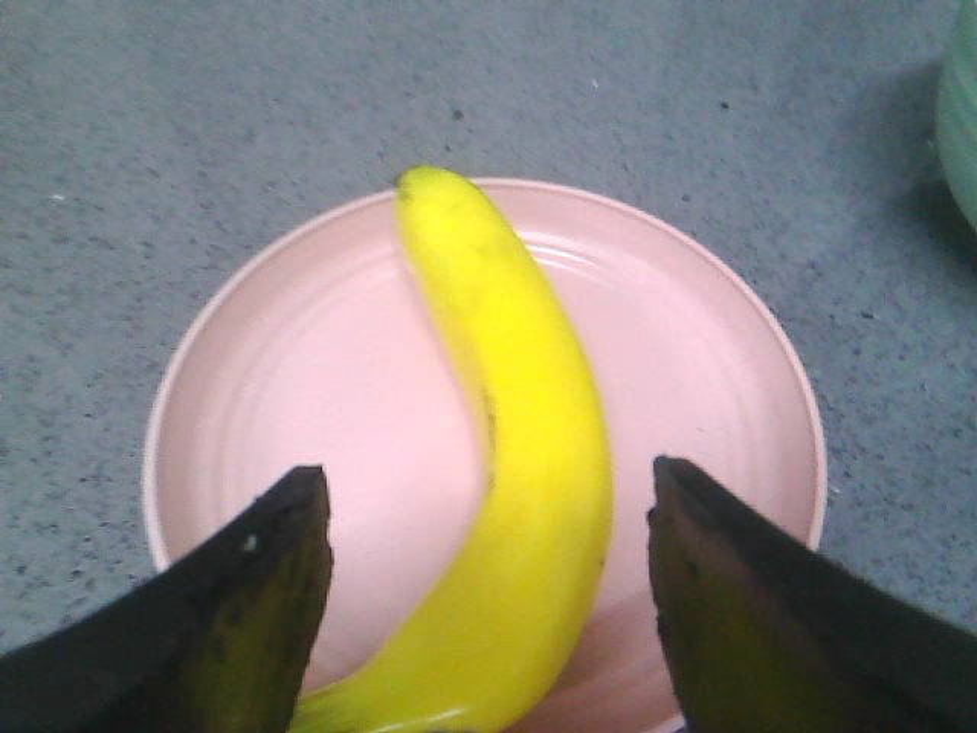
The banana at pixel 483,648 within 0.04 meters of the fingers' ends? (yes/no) no
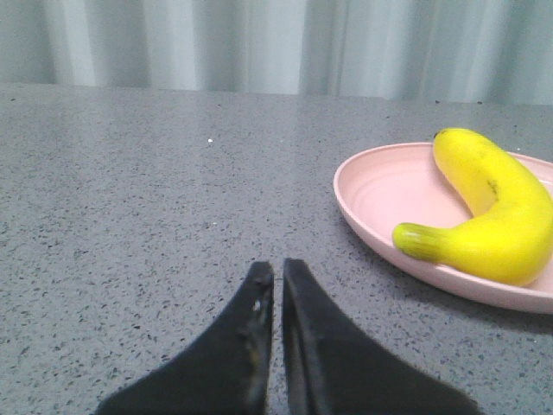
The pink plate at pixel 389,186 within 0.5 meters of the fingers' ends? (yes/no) yes
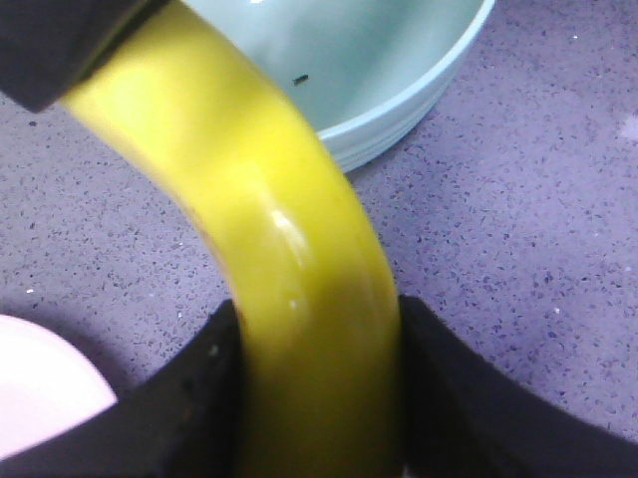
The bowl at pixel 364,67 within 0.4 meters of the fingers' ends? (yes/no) yes
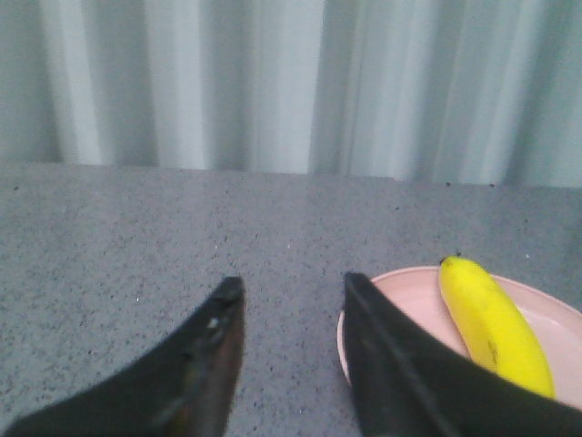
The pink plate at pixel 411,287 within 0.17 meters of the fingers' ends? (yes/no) no
